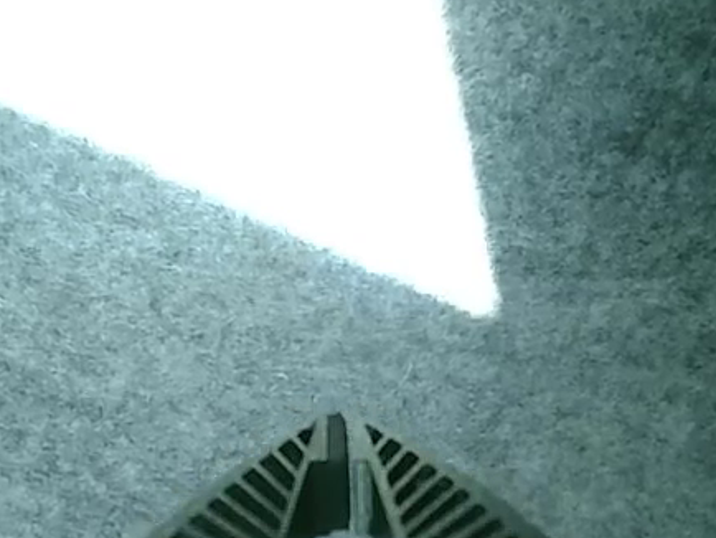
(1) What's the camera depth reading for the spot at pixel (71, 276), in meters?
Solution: The depth is 0.220 m.
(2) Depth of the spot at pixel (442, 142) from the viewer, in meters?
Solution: Close to 0.202 m.
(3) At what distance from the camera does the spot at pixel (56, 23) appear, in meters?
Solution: About 0.202 m.
